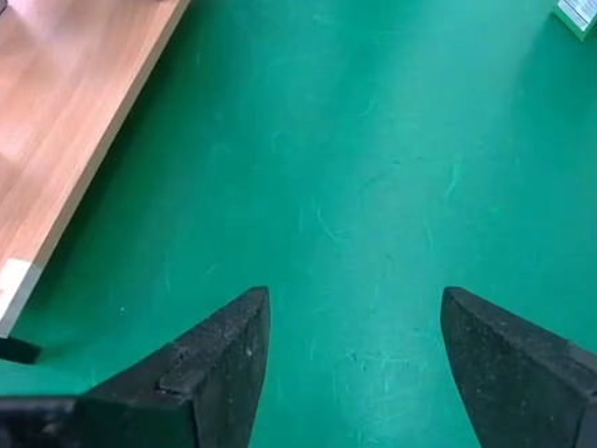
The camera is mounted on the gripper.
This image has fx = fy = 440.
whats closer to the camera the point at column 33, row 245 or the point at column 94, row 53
point at column 33, row 245

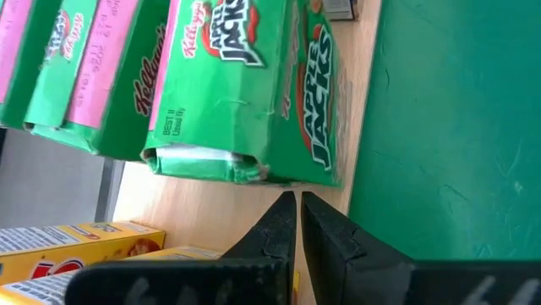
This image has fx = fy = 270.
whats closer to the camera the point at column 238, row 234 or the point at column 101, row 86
point at column 101, row 86

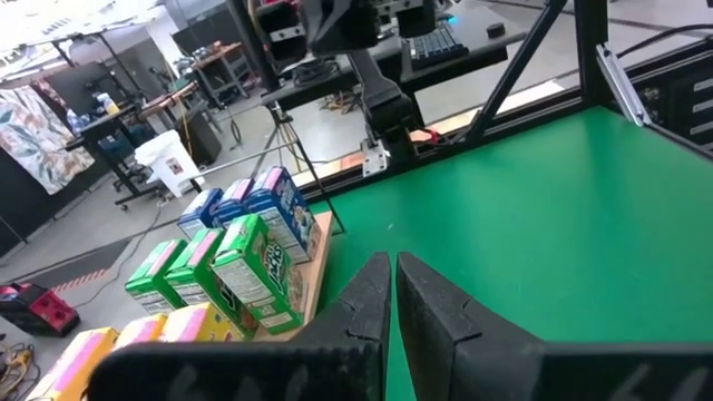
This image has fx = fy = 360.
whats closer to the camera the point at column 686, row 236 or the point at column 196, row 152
point at column 686, row 236

